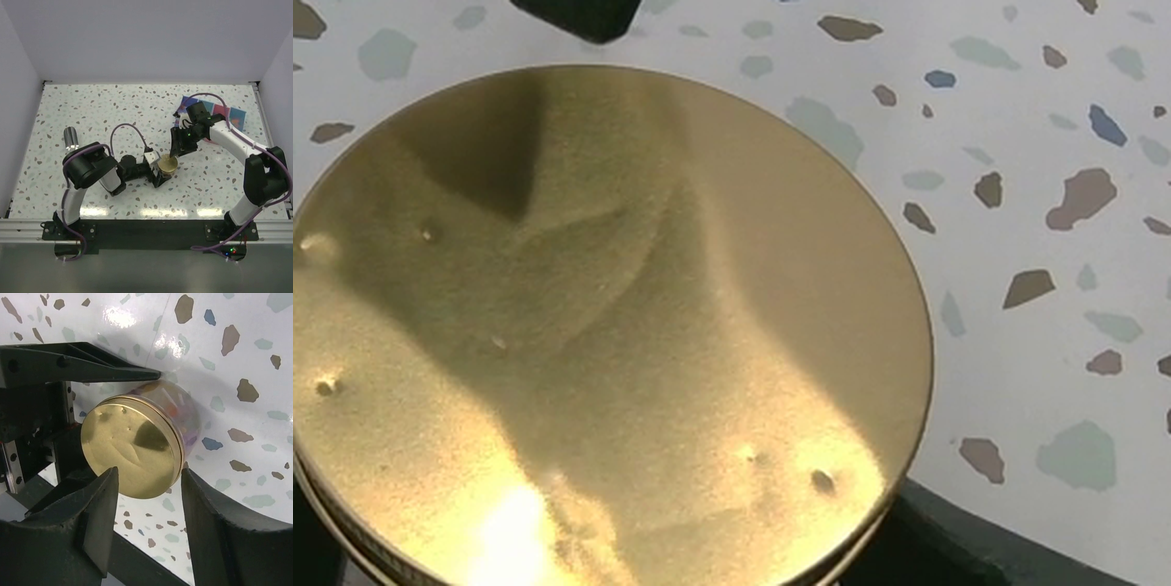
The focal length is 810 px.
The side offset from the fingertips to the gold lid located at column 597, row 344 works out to 0.4 centimetres to the right.
